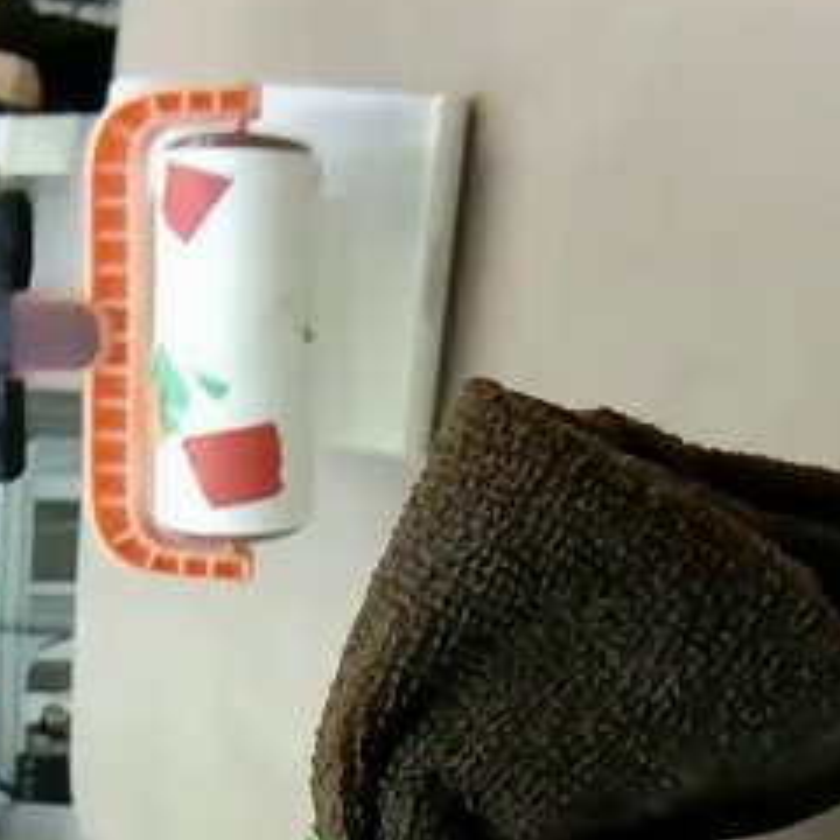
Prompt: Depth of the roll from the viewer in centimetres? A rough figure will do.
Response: 32 cm

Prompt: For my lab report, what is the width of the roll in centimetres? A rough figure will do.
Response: 4 cm

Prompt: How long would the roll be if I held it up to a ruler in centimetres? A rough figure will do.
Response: 11 cm

